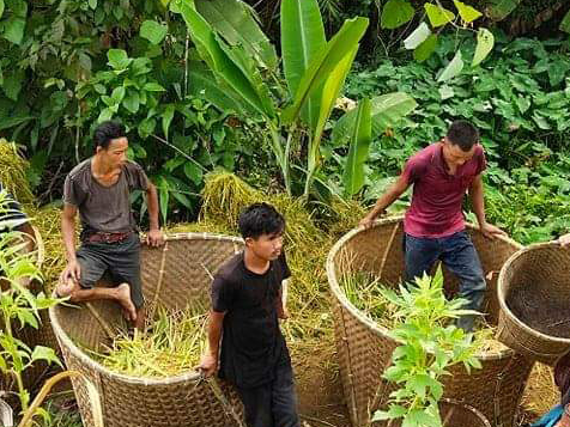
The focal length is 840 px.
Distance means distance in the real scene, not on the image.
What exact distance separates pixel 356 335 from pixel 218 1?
2.28 meters

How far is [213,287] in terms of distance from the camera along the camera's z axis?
306 centimetres

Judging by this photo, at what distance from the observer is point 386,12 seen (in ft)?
18.4

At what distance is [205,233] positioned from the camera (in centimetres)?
419

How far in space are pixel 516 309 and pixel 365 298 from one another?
74 cm

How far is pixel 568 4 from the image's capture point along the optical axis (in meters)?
7.07

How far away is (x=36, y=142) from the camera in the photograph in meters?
4.79

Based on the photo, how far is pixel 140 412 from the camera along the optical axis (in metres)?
3.28

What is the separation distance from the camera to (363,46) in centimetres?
733

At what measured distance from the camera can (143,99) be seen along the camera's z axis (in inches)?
175

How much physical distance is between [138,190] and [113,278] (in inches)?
22.7

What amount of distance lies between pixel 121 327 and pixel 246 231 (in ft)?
4.57

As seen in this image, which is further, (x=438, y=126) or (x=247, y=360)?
(x=438, y=126)

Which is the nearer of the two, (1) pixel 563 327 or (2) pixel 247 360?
(2) pixel 247 360

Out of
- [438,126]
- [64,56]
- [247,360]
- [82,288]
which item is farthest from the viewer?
[438,126]

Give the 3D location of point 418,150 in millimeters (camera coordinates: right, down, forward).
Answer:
(871, -412, 5444)

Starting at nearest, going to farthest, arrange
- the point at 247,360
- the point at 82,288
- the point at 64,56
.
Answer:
the point at 247,360
the point at 82,288
the point at 64,56

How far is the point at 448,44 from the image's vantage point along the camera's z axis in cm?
654

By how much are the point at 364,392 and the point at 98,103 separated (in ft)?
6.82

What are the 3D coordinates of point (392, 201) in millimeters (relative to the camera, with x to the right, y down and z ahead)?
(512, -56, 3982)

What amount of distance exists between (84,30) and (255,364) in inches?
90.1

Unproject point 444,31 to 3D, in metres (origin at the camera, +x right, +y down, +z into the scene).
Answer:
(1.31, -1.49, 6.90)
